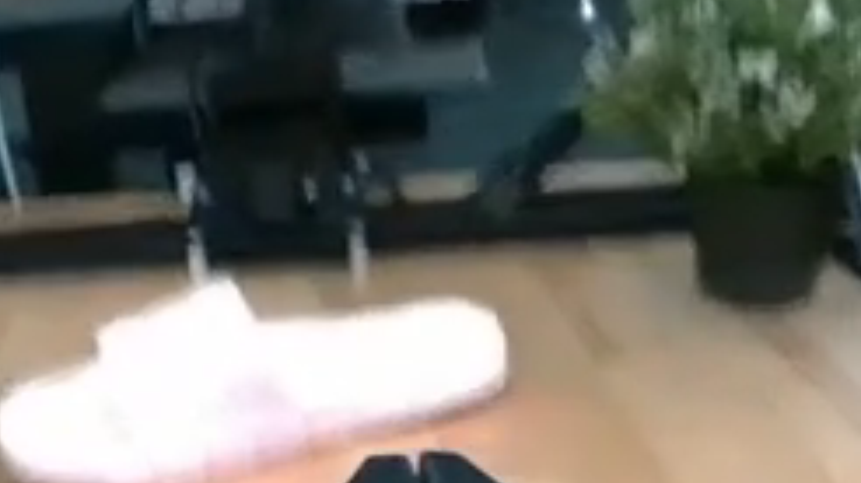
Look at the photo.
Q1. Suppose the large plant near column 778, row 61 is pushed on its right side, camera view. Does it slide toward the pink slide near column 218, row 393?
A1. yes

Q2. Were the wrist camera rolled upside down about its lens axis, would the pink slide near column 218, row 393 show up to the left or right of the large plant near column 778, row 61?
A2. right

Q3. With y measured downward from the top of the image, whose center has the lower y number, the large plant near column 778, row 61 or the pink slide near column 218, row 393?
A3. the large plant

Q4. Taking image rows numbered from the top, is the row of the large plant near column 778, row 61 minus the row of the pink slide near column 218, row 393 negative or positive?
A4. negative

